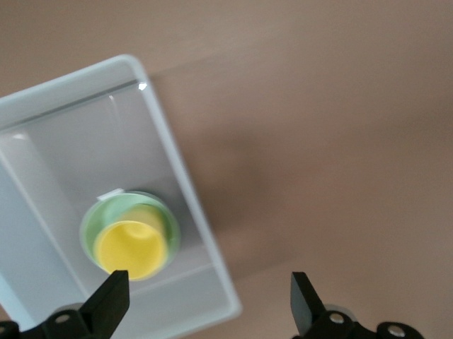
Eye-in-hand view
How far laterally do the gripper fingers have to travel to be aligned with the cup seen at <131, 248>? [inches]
4.5 in to the left
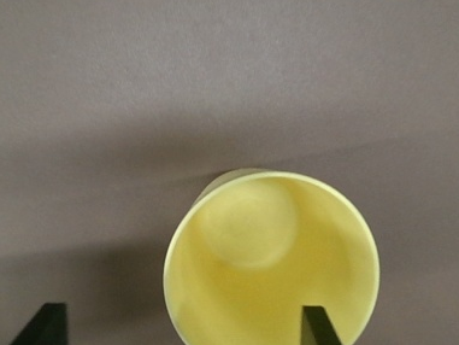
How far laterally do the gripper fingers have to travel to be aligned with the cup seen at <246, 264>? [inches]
1.1 in to the right
